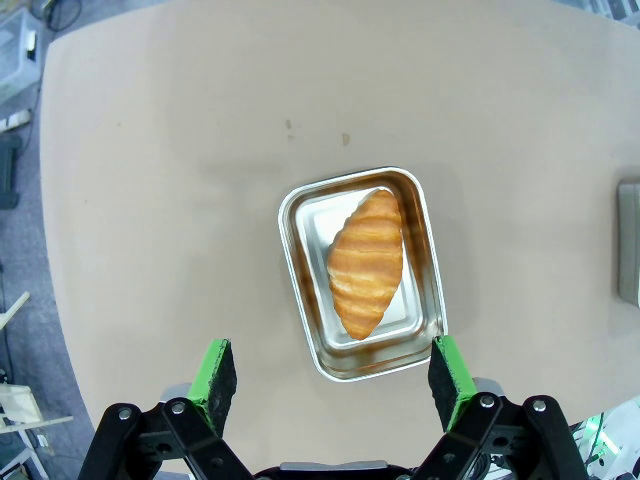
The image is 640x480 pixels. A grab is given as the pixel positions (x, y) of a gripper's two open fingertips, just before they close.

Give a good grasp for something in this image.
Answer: [[320, 293], [408, 270]]

